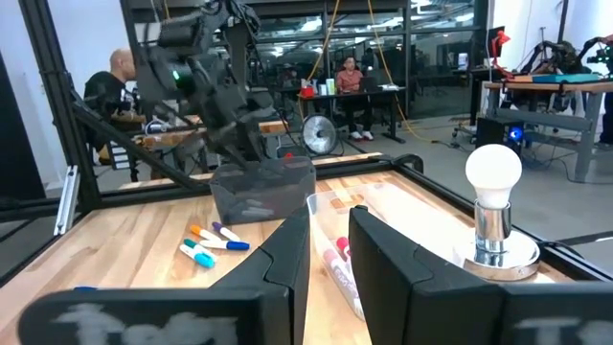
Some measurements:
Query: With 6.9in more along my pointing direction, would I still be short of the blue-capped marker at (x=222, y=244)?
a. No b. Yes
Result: b
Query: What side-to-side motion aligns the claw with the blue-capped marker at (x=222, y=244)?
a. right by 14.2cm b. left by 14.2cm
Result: b
